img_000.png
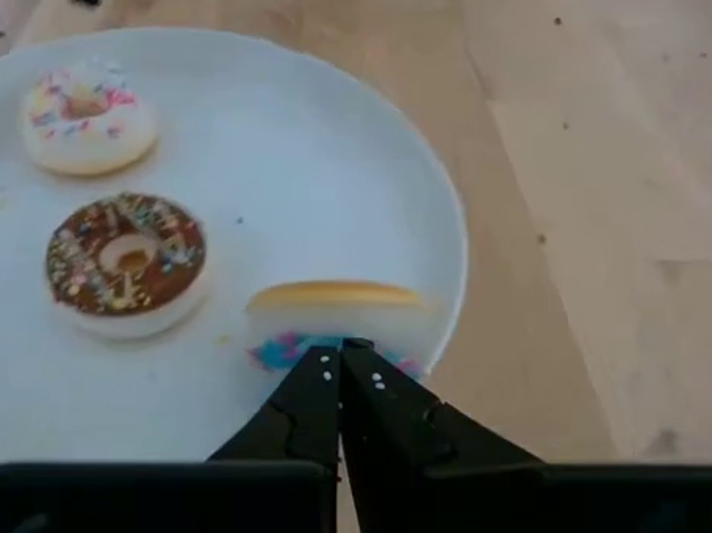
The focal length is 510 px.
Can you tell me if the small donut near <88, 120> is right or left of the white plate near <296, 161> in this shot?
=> left
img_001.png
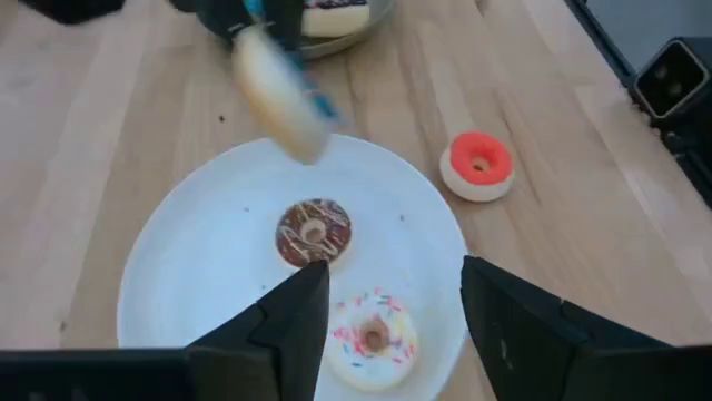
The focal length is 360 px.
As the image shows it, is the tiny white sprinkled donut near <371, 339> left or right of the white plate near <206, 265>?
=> right
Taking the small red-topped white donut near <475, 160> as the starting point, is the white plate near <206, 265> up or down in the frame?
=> down
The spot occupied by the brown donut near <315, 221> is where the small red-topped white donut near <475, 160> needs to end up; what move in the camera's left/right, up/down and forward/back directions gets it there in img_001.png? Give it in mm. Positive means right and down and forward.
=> -107, 41, -29
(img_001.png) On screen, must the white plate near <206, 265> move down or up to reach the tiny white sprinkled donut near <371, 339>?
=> down
